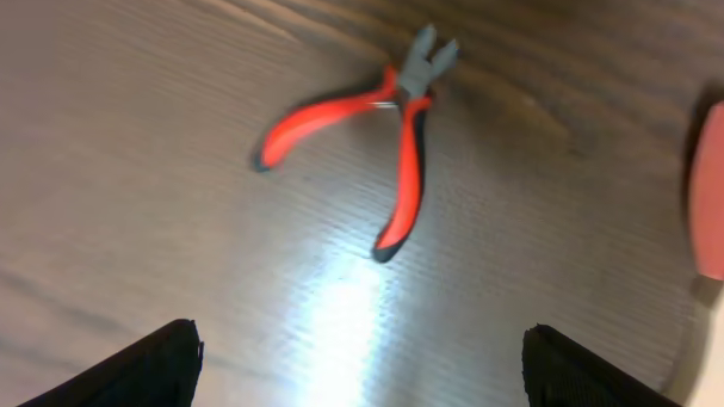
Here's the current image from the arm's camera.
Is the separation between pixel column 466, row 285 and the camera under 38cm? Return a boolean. true
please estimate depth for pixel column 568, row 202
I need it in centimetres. That's 18.5cm.
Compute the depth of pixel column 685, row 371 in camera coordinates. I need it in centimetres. Roughly 18.5cm from the viewpoint.
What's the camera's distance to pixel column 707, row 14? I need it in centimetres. Looks like 16.3cm.
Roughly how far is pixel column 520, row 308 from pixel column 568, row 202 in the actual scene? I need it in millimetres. Just about 59mm.
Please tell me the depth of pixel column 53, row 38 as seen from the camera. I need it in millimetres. Close to 209mm.
